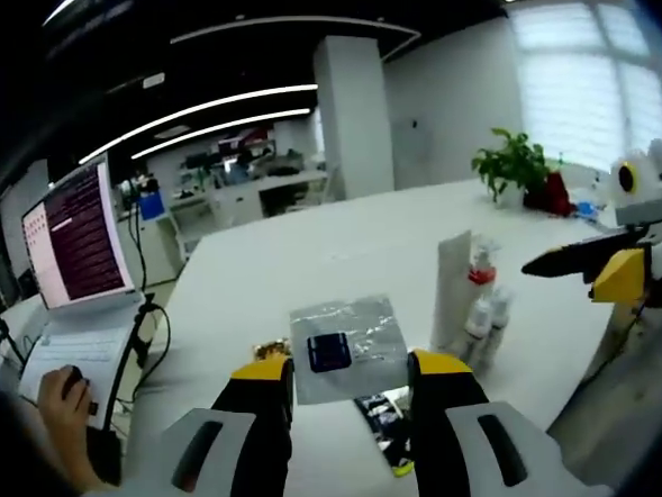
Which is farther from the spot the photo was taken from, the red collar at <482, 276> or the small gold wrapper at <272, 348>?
small gold wrapper

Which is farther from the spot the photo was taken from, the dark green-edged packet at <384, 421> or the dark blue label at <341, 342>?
dark green-edged packet

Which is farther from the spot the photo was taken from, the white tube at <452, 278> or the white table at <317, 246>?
white table

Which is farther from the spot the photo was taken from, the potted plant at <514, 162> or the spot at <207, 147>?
spot at <207, 147>

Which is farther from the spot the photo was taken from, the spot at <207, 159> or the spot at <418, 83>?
spot at <207, 159>

